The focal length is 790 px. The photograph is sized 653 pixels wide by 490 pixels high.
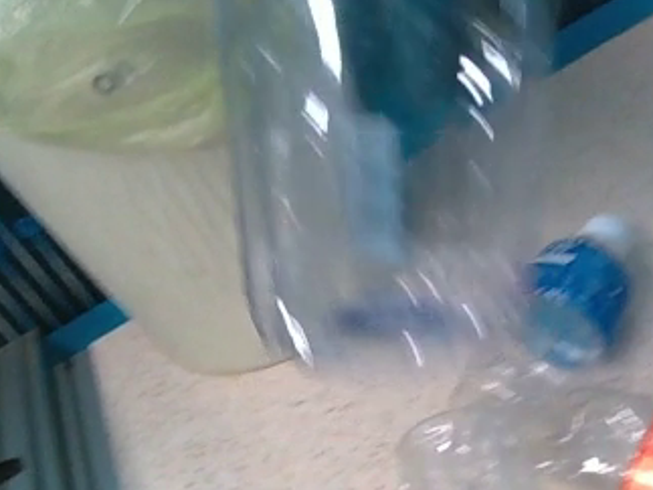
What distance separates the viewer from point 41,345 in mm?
722

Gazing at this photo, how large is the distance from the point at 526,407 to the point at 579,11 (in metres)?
0.542

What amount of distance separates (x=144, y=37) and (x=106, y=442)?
0.309 metres

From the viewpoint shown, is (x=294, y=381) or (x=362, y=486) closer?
(x=362, y=486)

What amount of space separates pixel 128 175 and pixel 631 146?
0.366 m

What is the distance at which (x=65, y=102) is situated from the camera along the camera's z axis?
0.416 metres

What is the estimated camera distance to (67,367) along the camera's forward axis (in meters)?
0.680

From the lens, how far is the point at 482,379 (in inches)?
15.57

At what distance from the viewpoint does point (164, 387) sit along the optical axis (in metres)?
0.595

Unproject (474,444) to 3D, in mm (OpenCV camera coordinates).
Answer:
(67, 90, 348)

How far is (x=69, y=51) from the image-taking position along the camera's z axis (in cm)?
39.4

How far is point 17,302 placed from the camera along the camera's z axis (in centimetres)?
72.5

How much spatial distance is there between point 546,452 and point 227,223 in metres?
0.237

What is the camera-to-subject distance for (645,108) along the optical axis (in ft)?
2.046

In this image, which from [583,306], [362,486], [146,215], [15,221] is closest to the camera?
[583,306]

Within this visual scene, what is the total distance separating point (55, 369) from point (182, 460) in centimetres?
21.2

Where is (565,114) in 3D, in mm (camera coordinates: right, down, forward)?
(200, -108, 663)

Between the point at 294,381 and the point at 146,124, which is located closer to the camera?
the point at 146,124

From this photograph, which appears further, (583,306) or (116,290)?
(116,290)

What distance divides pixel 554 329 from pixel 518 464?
0.328ft

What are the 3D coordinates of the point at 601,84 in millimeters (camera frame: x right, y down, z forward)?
(235, -137, 676)

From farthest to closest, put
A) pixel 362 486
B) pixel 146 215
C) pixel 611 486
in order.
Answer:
pixel 146 215, pixel 362 486, pixel 611 486

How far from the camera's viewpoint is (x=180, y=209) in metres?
0.481
